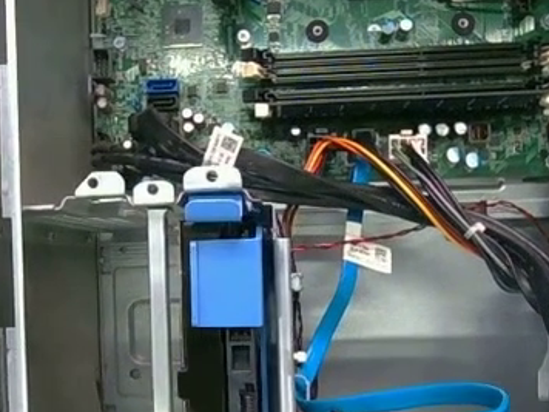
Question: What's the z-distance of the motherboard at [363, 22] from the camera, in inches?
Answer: 13.1 inches

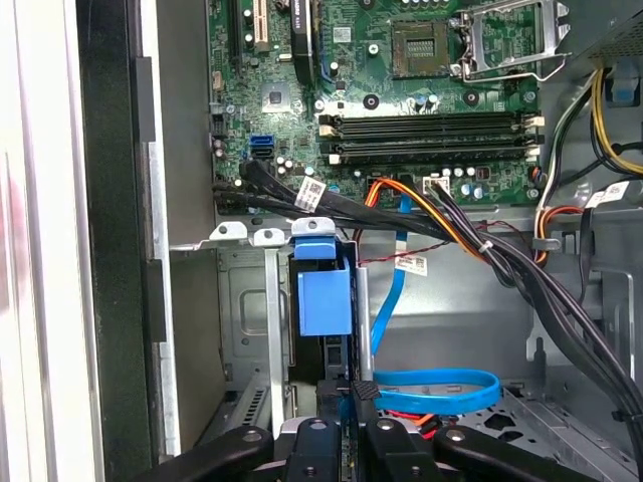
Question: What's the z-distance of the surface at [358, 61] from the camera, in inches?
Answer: 11.7 inches

